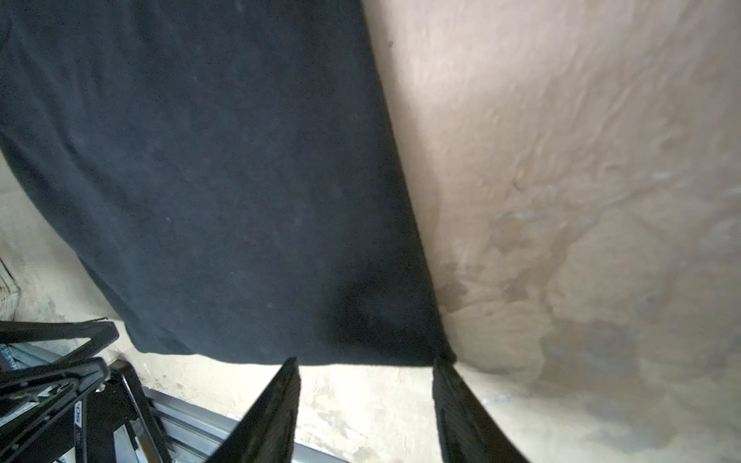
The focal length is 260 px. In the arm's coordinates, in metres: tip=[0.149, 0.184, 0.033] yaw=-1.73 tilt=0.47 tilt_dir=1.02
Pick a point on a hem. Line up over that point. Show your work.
Hem: at (270, 360)
Spot straight below the gripper: (382, 343)
Gap right in the image ≈ -0.065 m
Gap up in the image ≈ -0.031 m
Image right, in the arm's axes = (cos(yaw), sin(yaw)) = (cos(-1.73), sin(-1.73)) = (-0.159, -0.987)
Image up, in the arm's axes = (-sin(yaw), cos(yaw)) = (0.987, -0.159)
Move = gap right · image right + gap up · image up = -0.065 · (-0.159, -0.987) + (-0.031) · (0.987, -0.159) = (-0.020, 0.069) m
Target = tip + move = (0.149, 0.184) + (-0.020, 0.069) = (0.129, 0.253) m
Distance to move = √((-0.020)² + 0.069²) = 0.072 m
Lined up to begin with (within 0.02 m)? 0.072 ≥ 0.02, so no
